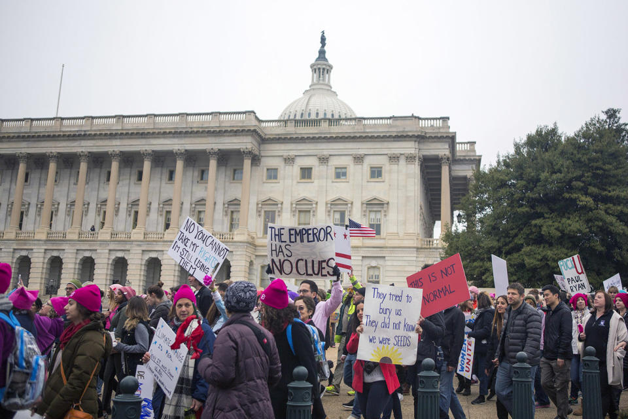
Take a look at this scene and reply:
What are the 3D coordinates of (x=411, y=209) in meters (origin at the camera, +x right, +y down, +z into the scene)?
(8.38, 0.03, 51.94)

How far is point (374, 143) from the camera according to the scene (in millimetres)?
53375

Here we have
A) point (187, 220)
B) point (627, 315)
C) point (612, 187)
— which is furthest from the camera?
point (612, 187)

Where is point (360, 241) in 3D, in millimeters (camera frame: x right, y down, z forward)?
(3960, 2724, 51719)

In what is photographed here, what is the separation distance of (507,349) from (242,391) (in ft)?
17.0

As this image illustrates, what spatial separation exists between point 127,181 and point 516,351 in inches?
2102

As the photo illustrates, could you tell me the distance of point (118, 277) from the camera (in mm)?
57000

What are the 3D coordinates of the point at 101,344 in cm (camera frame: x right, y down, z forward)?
(-220, 140, 624)

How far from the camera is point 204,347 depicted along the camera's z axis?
693 cm

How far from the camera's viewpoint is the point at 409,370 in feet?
33.9

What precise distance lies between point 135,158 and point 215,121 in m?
9.49

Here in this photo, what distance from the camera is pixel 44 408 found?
232 inches

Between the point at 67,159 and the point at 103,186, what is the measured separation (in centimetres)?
497

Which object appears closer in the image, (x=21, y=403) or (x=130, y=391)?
(x=21, y=403)

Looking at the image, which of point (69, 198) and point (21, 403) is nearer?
point (21, 403)

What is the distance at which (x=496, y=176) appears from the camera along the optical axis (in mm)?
39312

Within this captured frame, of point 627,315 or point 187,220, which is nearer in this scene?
point 627,315

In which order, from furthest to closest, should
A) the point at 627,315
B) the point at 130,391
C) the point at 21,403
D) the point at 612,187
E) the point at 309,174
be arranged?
1. the point at 309,174
2. the point at 612,187
3. the point at 627,315
4. the point at 130,391
5. the point at 21,403

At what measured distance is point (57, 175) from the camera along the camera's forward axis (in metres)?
59.8

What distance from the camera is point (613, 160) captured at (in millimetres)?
36562

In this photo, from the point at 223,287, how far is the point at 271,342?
571 cm

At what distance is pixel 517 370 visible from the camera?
8.09 meters

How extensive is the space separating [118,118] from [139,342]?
171ft
